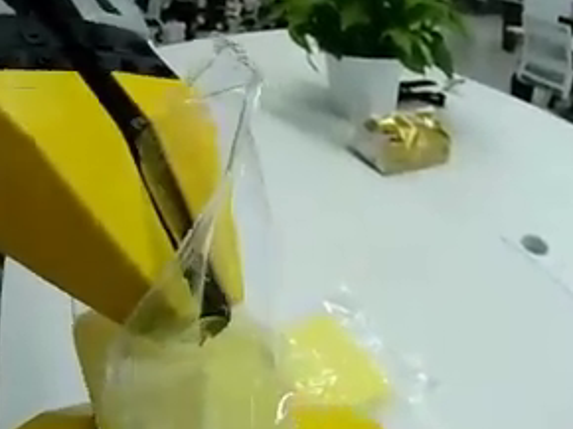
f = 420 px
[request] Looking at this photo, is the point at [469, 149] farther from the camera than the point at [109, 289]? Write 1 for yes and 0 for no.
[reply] 1
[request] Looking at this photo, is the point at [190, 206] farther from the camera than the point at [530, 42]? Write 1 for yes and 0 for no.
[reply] 0
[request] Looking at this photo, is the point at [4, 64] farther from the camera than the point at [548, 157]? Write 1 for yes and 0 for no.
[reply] 0
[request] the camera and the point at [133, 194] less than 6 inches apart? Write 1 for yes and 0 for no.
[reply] 1
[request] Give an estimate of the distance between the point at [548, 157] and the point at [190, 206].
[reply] approximately 32.6 inches
